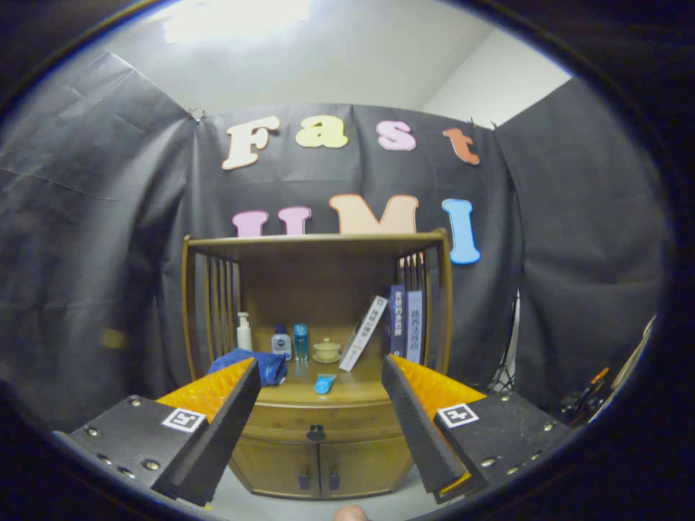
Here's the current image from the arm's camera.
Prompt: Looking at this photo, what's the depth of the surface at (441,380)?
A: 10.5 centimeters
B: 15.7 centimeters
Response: A: 10.5 centimeters

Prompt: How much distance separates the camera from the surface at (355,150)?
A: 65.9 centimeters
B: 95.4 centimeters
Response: B: 95.4 centimeters

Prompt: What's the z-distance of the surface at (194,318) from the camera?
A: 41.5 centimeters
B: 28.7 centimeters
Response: A: 41.5 centimeters

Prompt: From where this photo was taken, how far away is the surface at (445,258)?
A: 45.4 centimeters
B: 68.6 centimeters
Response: A: 45.4 centimeters

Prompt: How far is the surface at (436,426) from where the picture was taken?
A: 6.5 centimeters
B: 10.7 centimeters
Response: A: 6.5 centimeters

